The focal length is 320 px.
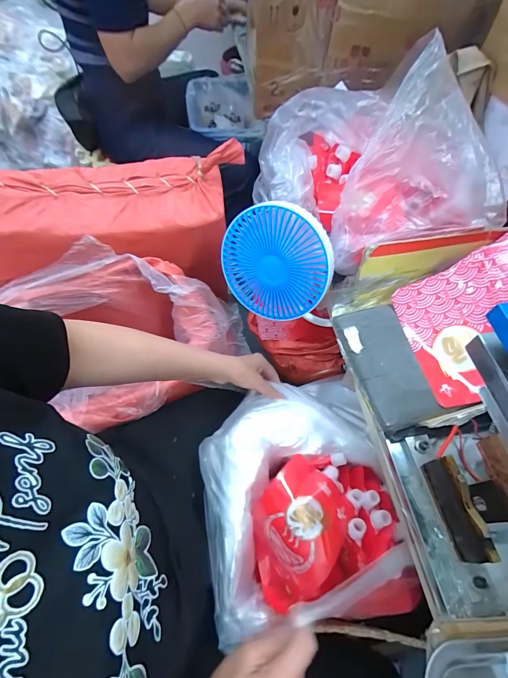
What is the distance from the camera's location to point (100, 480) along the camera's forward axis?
0.230m

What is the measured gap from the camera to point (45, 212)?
55.2 centimetres

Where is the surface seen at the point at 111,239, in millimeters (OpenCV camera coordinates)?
(-236, -162, 564)

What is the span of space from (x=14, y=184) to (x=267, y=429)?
0.560 meters

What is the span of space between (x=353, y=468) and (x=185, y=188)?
1.828ft

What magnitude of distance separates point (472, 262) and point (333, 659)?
640 millimetres

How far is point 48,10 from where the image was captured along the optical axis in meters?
1.304

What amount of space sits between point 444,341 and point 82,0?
3.350 feet

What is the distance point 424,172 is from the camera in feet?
1.384

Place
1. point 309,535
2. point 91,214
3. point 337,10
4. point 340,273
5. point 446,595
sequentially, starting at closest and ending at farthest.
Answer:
point 446,595
point 309,535
point 340,273
point 91,214
point 337,10

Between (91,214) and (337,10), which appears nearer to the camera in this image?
(91,214)

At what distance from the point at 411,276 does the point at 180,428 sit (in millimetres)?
446

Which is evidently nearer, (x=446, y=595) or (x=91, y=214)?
(x=446, y=595)

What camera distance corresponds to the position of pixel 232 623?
0.362 metres

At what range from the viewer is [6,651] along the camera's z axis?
6.28 inches

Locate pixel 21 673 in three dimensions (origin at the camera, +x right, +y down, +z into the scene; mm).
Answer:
(-117, 170, 159)

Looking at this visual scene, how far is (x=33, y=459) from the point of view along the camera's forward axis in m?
0.208

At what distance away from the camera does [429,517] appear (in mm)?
343

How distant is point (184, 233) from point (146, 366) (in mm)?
277

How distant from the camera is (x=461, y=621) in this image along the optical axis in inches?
11.36

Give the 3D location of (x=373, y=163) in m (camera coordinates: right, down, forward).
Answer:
(0.151, -0.218, 0.414)

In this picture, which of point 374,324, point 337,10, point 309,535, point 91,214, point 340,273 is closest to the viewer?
point 309,535

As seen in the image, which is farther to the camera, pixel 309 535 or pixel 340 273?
pixel 340 273
